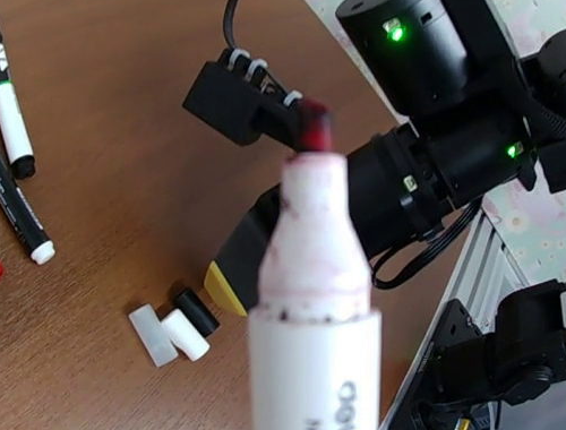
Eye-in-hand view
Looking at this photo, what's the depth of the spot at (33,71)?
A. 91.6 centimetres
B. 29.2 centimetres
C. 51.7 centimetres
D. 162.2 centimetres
B.
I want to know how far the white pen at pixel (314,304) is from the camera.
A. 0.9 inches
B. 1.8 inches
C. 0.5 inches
B.
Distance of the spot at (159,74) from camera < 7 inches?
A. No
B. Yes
A.
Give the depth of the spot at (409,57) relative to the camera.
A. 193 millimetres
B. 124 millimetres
A.
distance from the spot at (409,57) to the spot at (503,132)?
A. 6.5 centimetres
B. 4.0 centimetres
A.
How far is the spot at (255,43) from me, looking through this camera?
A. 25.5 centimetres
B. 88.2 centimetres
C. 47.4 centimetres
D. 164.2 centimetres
C.
